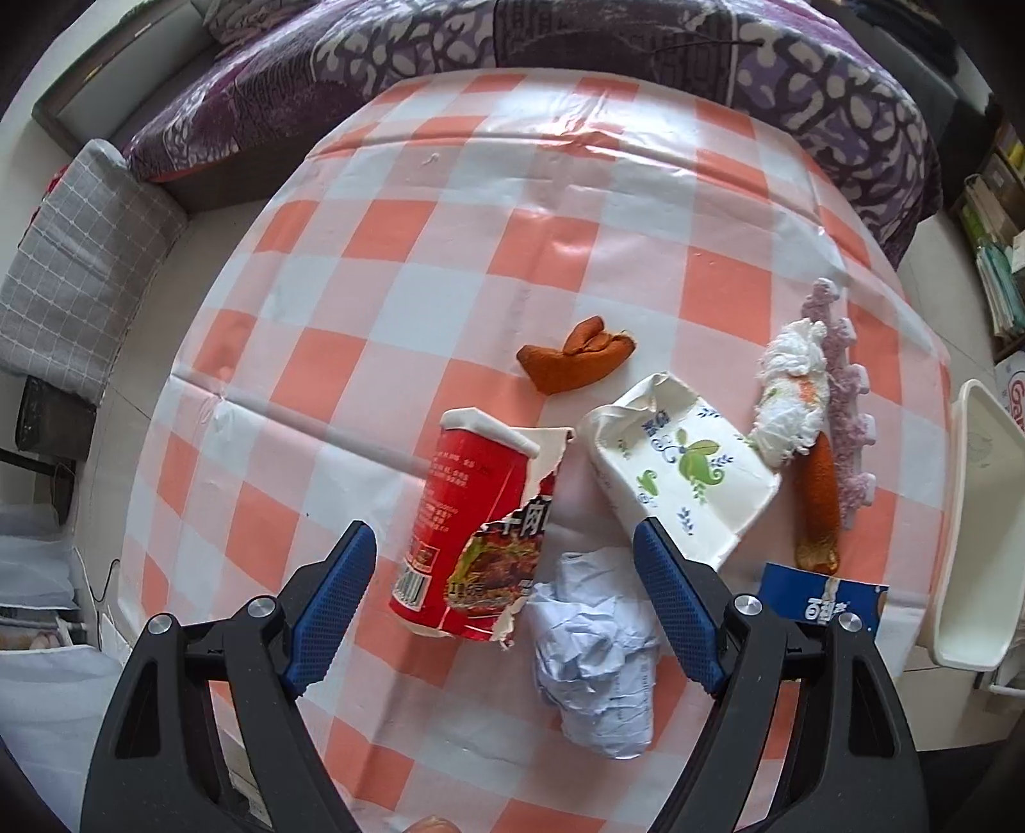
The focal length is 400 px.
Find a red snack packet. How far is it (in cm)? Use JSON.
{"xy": [464, 580], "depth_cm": 13.3}
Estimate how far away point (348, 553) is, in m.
0.094
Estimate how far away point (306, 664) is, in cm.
6.1
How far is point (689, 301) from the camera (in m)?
0.195
